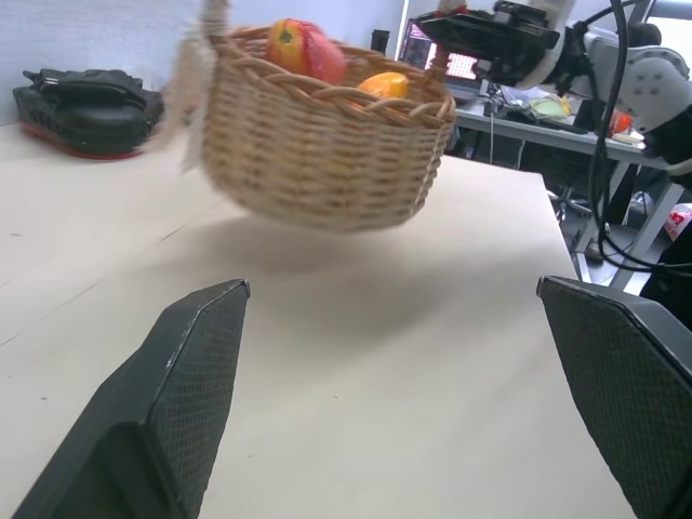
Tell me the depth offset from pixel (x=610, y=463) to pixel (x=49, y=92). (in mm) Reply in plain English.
Seen from the camera, pixel (x=49, y=92) lies further off than pixel (x=610, y=463) by about 443 mm.
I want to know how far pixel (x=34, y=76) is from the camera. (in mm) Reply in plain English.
Measured from the camera, pixel (x=34, y=76) is 569 mm away.
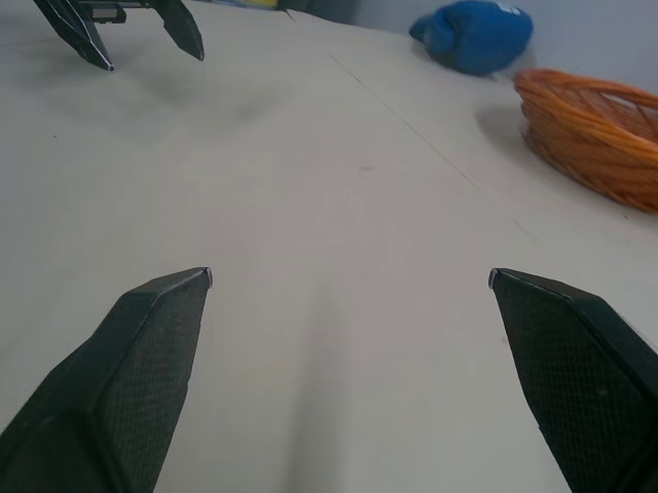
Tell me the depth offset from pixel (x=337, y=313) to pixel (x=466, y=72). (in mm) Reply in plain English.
Seen from the camera, pixel (x=466, y=72) lies further off than pixel (x=337, y=313) by about 445 mm.
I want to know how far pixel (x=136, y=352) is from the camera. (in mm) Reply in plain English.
Measured from the camera, pixel (x=136, y=352) is 63 mm away.
